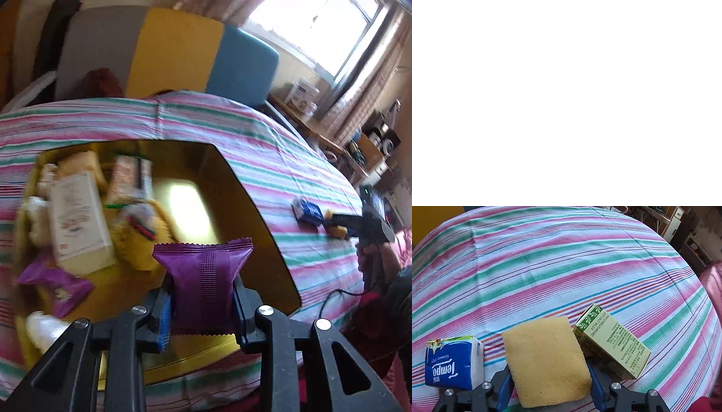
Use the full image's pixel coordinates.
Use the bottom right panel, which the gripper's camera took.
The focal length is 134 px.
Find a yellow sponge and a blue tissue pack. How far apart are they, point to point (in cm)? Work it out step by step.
Yellow sponge: at (545, 357), depth ~ 9.4 cm
Blue tissue pack: at (451, 364), depth ~ 9.5 cm
Offset in the image plane ~ 8.9 cm
Depth offset = 9.5 - 9.4 = 0.1 cm
Straight-line distance = sqrt(offset in the image plane**2 + depth offset**2) = sqrt(8.9**2 + 0.1**2) = 8.9 cm
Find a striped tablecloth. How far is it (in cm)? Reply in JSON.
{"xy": [551, 259], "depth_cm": 17.8}
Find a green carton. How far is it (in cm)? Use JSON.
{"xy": [612, 344], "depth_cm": 9.7}
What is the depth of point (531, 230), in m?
0.211
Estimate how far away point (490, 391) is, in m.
0.071
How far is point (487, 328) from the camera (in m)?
0.138
